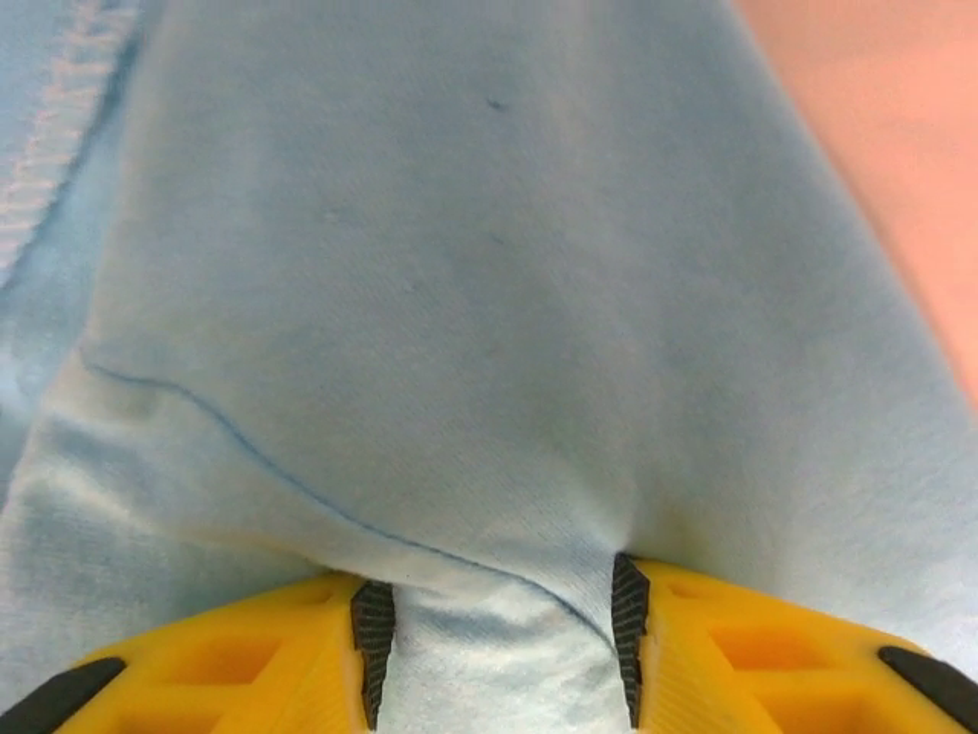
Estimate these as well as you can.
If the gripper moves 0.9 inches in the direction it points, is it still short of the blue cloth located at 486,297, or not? No.
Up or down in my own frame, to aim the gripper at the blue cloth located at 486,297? Up.
